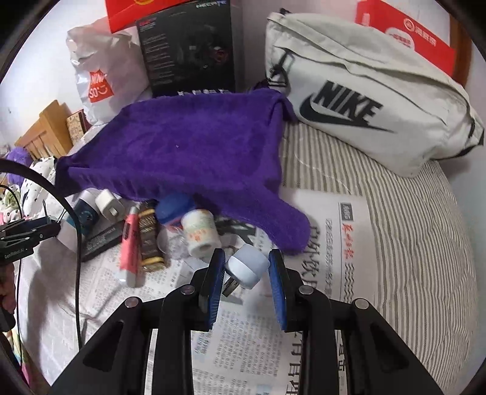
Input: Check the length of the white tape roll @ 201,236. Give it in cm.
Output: 4.1cm
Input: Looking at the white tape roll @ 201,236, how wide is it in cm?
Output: 2.6cm
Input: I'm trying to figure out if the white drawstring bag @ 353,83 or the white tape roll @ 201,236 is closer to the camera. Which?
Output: the white tape roll
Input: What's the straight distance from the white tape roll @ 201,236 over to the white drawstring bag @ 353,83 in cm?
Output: 25.1cm
